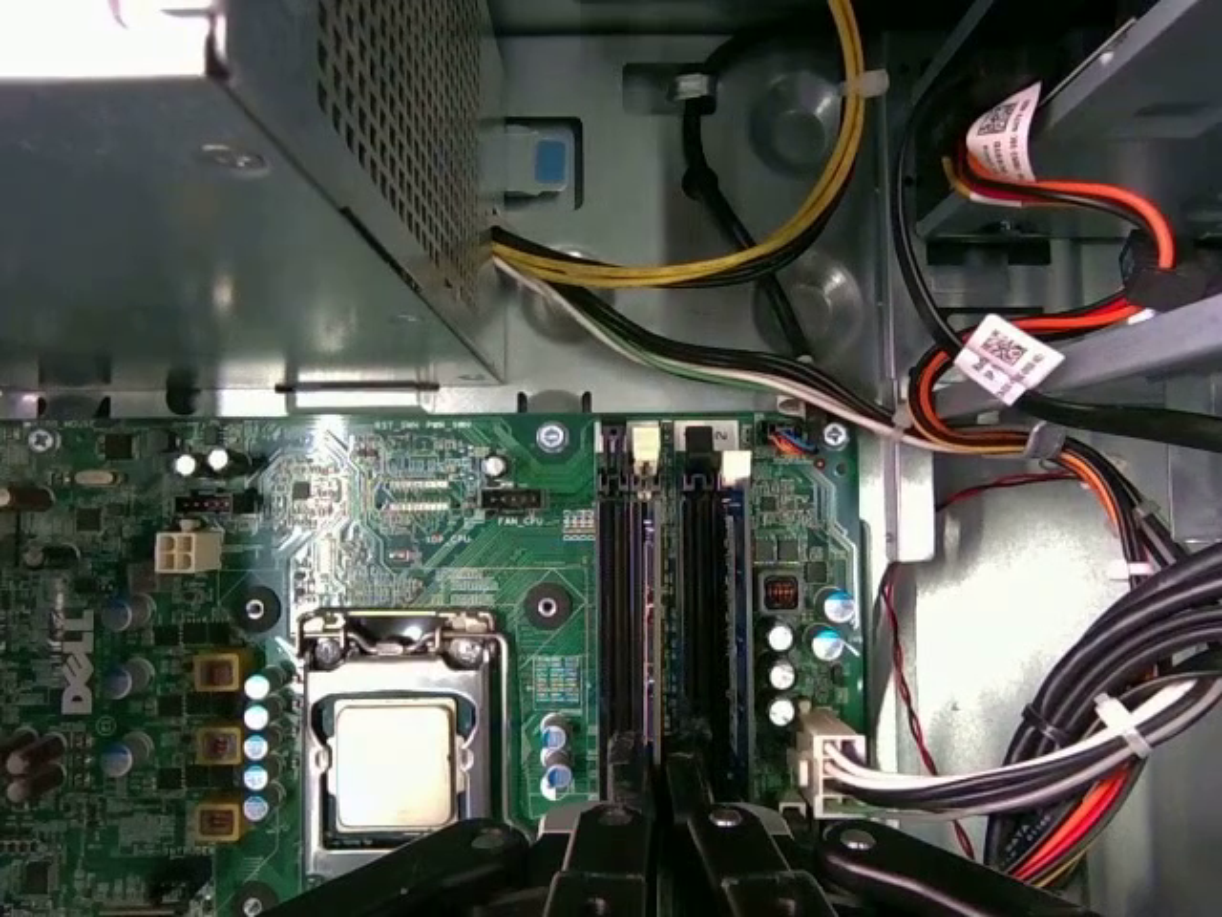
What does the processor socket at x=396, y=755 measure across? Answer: Around 3.0 centimetres across.
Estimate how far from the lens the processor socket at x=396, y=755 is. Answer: About 18.5 centimetres.
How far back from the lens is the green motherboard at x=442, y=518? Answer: 19.4 centimetres, roughly.
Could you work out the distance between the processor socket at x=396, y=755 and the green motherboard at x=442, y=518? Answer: Just about 5.9 centimetres.
